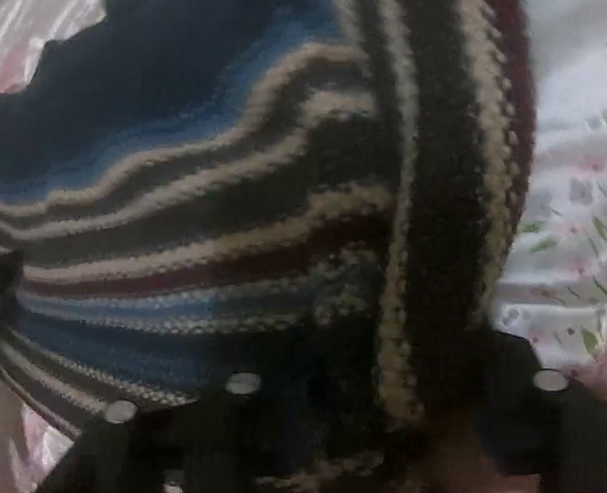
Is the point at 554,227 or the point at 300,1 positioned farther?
the point at 300,1

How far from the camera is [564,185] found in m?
0.092

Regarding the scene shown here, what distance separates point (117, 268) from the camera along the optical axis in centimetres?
18.7

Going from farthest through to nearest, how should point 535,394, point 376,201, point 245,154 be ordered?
point 245,154 > point 376,201 > point 535,394

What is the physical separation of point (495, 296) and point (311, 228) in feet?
0.185

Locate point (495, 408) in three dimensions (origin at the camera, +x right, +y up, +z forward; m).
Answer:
(0.035, -0.032, 0.072)

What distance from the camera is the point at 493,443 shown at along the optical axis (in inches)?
2.72

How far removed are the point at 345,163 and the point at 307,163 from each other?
1.3 cm

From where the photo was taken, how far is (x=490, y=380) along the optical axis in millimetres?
79

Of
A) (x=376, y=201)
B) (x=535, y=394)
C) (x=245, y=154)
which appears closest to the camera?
(x=535, y=394)

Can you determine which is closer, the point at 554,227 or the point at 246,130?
the point at 554,227

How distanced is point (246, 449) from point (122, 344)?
13.3 centimetres

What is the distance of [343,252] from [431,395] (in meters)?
0.047

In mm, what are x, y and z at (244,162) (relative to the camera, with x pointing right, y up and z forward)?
(-21, 28, 145)

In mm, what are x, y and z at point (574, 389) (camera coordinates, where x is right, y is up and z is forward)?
(52, -31, 70)

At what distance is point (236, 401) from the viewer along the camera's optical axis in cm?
8.4

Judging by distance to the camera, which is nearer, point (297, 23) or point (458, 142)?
point (458, 142)

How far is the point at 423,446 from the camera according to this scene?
0.105 m

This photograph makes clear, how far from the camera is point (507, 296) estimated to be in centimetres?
10.2

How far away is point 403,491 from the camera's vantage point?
103mm

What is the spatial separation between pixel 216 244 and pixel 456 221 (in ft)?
0.285

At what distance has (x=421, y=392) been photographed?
0.322ft

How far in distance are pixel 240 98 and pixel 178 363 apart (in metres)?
0.104
